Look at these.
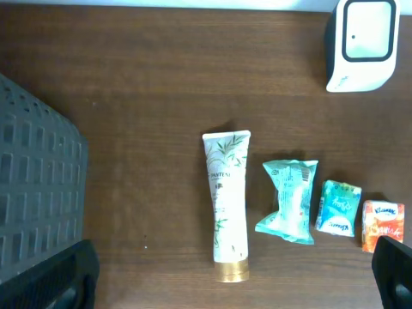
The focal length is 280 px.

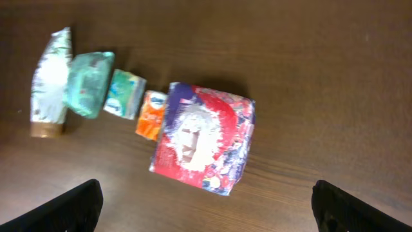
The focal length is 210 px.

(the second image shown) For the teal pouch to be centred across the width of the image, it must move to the right.
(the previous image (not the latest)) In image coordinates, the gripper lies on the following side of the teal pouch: left.
